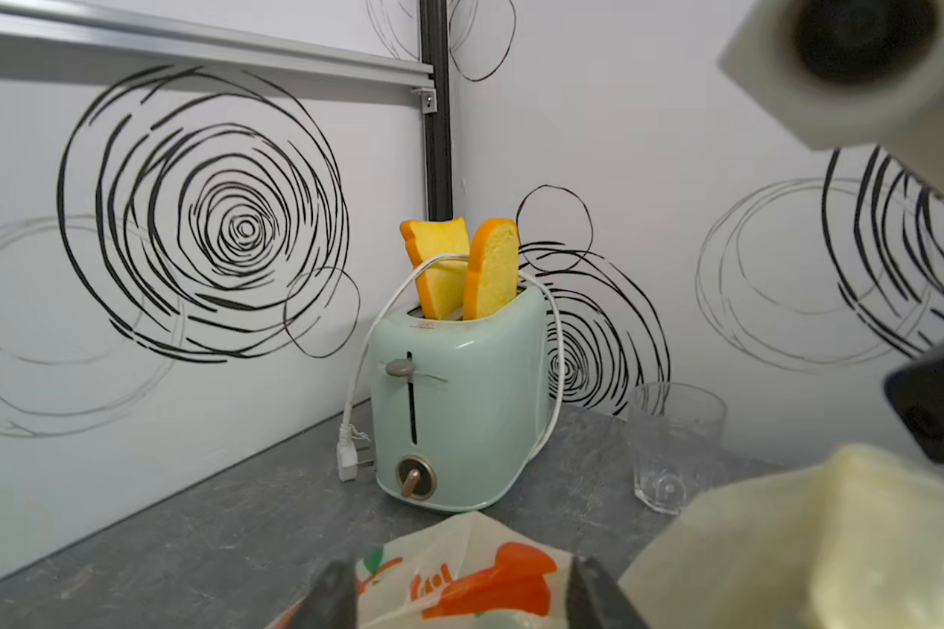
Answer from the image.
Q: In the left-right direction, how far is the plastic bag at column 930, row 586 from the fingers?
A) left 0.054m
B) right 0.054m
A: B) right 0.054m
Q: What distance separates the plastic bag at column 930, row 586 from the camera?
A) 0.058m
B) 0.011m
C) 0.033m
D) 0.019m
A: A) 0.058m
